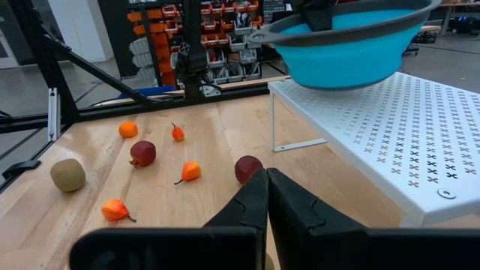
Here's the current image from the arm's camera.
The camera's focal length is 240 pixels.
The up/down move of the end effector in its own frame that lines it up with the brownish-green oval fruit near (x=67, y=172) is 145 mm down.
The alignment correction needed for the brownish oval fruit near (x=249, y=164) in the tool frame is 2 mm right and 121 mm down.
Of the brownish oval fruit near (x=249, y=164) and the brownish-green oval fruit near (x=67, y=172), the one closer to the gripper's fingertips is the brownish oval fruit.
